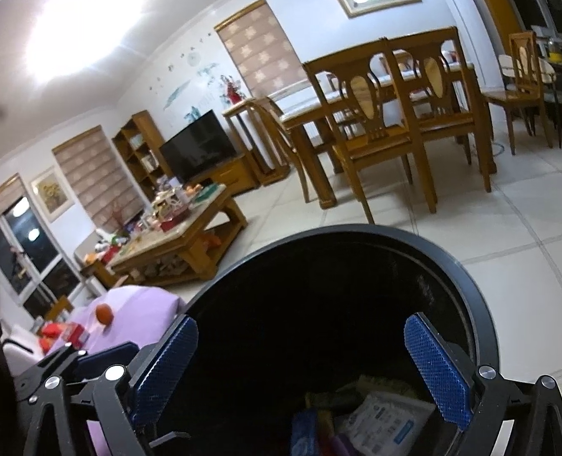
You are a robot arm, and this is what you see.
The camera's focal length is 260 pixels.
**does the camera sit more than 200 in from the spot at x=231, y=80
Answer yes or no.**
No.

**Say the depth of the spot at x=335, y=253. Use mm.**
248

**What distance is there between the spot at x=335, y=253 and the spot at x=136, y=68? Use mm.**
4822

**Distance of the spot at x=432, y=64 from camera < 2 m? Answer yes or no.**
Yes.

